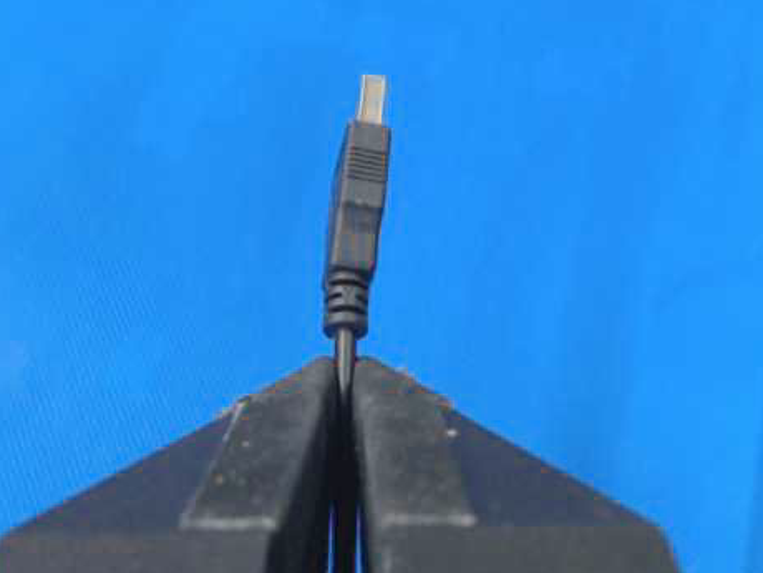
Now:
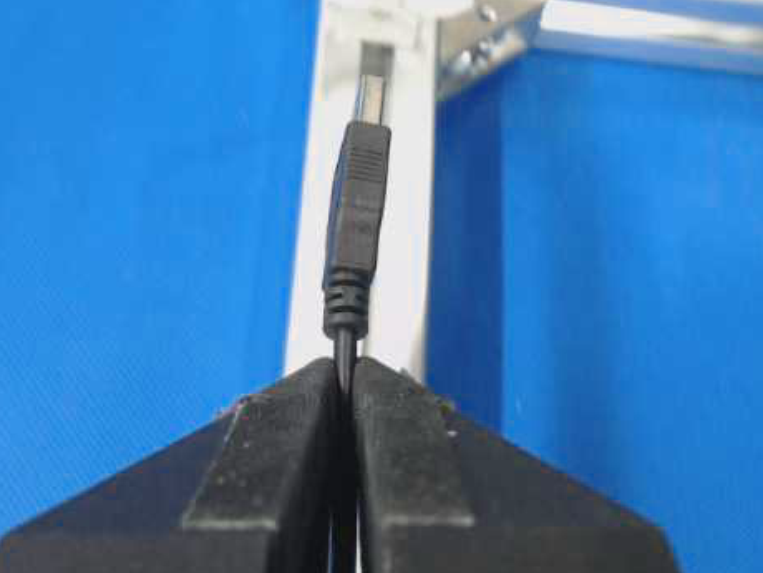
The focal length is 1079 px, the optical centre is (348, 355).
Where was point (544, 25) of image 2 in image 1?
out of view
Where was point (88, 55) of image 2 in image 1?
[602, 156]
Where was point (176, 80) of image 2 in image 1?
[688, 193]
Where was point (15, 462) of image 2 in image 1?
hidden
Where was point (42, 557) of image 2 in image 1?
on the gripper
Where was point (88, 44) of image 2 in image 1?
[602, 144]
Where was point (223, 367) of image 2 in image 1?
[739, 491]
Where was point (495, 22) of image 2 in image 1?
out of view
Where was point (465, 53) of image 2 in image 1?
out of view
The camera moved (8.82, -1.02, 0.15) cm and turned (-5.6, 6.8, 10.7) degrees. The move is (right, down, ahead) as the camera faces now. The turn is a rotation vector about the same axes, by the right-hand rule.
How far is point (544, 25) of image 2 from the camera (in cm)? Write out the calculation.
Same point in image 1: out of view, so can't triangulate
Depth by eye: about 28.5 cm
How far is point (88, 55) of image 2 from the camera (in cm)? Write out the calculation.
Same point in image 1: (602, 156)
Lens distortion: small
Without the rotation = (602, 156) rotated by (5.6, -6.8, -10.7) degrees = (424, 17)
Parallax in x = 424 - 88 = 336 px
Pixels from centre = 424 - 348 = 76 px
Depth = (focal length * move right - pixels from centre * move ahead) / parallax = (1079 * 8.82 - 76 * 0.15) / 336 = (9516.78 - 11.4) / 336 = 9505.38 / 336 = 28.3 cm
